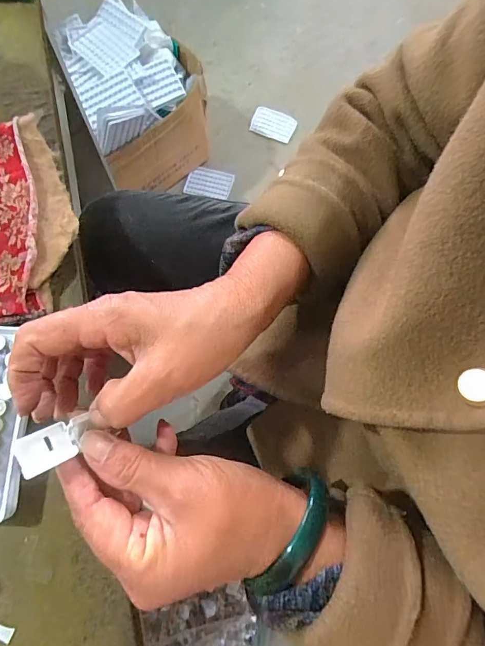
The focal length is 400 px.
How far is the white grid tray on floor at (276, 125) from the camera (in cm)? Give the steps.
Edge pixels: (251, 117), (294, 133)
Physical span ≈ 13.8 cm
Span in pixels = sqrt((294 - 251)^2 + (133 - 117)^2) = 46 px
Distance = focal length * physical span / span in pixels = 400 * 13.8 / 46 = 120.0 cm
